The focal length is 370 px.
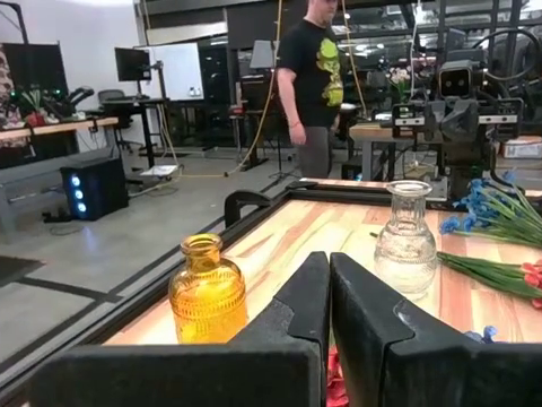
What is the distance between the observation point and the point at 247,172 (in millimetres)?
4668

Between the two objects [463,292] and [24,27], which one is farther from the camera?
[24,27]

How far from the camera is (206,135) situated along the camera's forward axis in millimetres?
5707

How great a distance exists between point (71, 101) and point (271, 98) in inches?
81.21

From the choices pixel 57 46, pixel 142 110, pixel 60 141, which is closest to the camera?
pixel 60 141

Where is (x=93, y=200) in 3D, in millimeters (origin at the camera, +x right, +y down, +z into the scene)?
(-1554, -24, 3298)

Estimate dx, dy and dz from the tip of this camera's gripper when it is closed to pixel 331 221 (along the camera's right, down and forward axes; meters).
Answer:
(0.097, 0.013, 0.573)

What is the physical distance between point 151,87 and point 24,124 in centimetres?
174.8

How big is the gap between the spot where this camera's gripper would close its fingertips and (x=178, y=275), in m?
0.234

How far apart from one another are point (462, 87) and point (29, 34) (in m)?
5.511

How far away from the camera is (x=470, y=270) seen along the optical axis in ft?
1.491

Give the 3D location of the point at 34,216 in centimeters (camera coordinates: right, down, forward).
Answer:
(-218.0, 12.1, 349.5)

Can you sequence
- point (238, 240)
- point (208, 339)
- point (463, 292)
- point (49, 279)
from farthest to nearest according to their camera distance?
point (49, 279) → point (238, 240) → point (463, 292) → point (208, 339)

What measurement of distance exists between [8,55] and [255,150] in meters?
3.101

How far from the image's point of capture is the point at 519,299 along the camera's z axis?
1.316 feet

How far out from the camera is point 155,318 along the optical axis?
422 mm

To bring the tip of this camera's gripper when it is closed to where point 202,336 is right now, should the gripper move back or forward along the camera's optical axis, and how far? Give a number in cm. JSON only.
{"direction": "forward", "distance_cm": 18.9}

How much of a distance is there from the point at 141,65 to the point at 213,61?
169.4cm

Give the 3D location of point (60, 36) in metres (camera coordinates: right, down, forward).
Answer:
(-2.670, -2.118, 4.805)

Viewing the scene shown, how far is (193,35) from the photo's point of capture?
5.451 metres

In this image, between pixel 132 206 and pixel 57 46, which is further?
pixel 57 46

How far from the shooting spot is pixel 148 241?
2.813 m

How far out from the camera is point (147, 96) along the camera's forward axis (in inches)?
168.10

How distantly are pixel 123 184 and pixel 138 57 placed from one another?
1.306 metres

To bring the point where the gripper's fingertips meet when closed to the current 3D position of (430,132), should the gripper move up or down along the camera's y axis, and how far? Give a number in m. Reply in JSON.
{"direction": "up", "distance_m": 0.130}

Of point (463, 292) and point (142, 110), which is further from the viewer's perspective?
point (142, 110)

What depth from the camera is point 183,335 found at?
30.5cm
